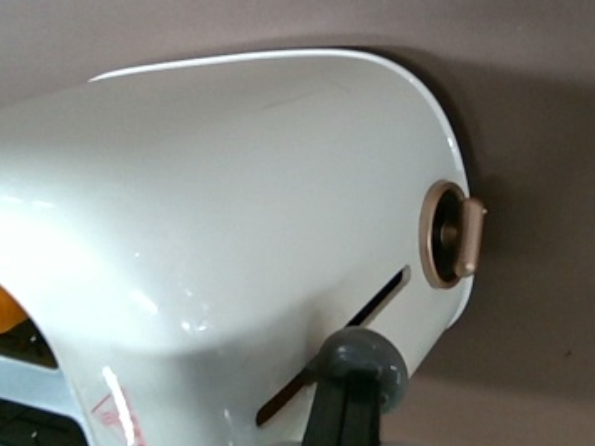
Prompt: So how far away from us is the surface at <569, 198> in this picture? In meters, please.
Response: Approx. 0.245 meters.

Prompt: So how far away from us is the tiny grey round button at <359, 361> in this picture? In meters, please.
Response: Approx. 0.157 meters.

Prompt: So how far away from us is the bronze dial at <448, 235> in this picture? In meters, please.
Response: Approx. 0.232 meters.

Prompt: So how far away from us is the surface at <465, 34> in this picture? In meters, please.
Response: Approx. 0.243 meters.

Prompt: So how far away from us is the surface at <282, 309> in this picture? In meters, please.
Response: Approx. 0.166 meters.

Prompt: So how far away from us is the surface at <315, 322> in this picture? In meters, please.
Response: Approx. 0.174 meters.

